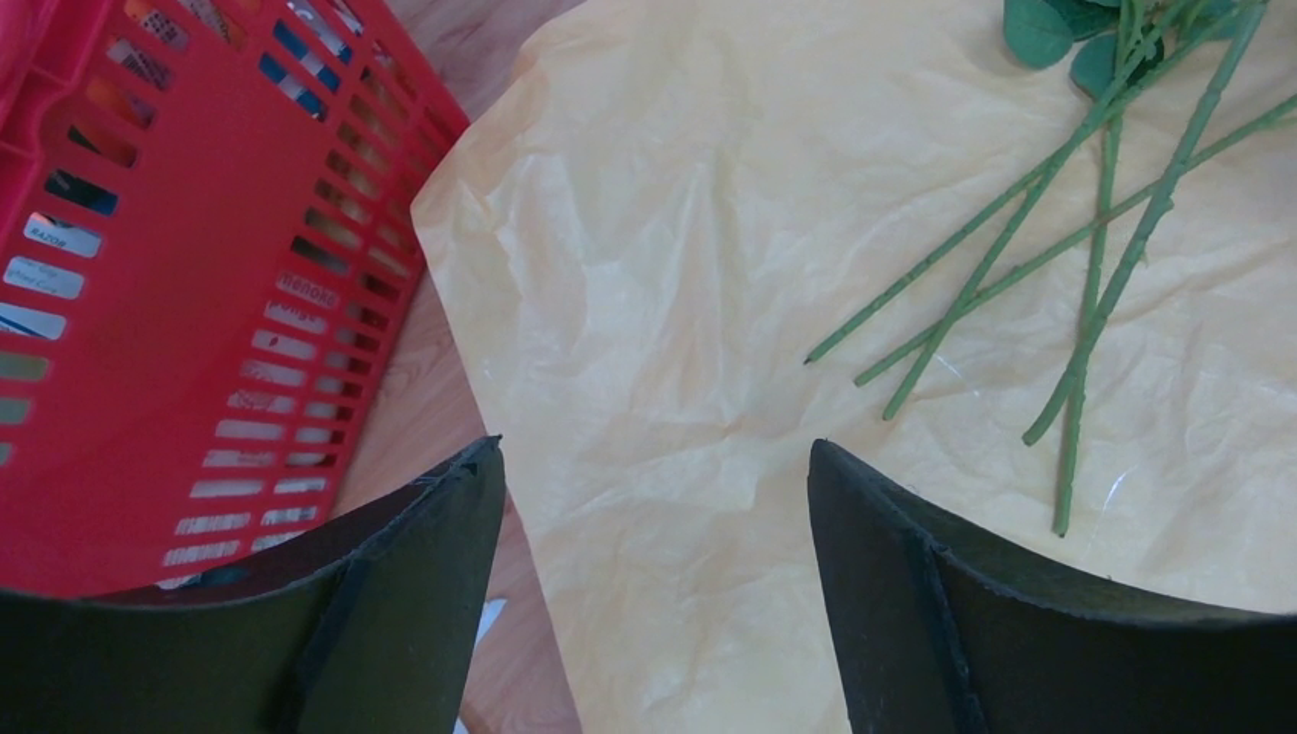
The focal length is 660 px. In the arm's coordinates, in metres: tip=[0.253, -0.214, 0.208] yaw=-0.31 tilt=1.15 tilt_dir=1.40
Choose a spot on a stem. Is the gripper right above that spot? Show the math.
Stem: at (1160, 205)
Going straight down, the gripper lands at: (773, 494)
Offset right in the image ≈ 0.185 m
Offset up in the image ≈ 0.131 m
Image right, in the arm's axes = (cos(yaw), sin(yaw)) = (cos(-0.31), sin(-0.31)) = (0.952, -0.305)
Image up, in the arm's axes = (-sin(yaw), cos(yaw)) = (0.305, 0.952)
Move = offset right × image right + offset up × image up = 0.185 × (0.952, -0.305) + 0.131 × (0.305, 0.952) = (0.216, 0.068) m
Target = tip + move = (0.253, -0.214) + (0.216, 0.068) = (0.469, -0.146) m
Length of the move = √(0.216² + 0.068²) = 0.226 m
Lined up (within 0.02 m)? 0.226 ≥ 0.02, so no
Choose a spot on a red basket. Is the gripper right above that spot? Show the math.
Red basket: at (231, 130)
Going straight down, the gripper lands at: (773, 494)
Offset right in the image ≈ -0.188 m
Offset up in the image ≈ 0.136 m
Image right, in the arm's axes = (cos(yaw), sin(yaw)) = (cos(-0.31), sin(-0.31)) = (0.952, -0.305)
Image up, in the arm's axes = (-sin(yaw), cos(yaw)) = (0.305, 0.952)
Move = offset right × image right + offset up × image up = -0.188 × (0.952, -0.305) + 0.136 × (0.305, 0.952) = (-0.137, 0.187) m
Target = tip + move = (0.253, -0.214) + (-0.137, 0.187) = (0.116, -0.027) m
Length of the move = √((-0.137)² + 0.187²) = 0.232 m
Lined up (within 0.02 m)? 0.232 ≥ 0.02, so no
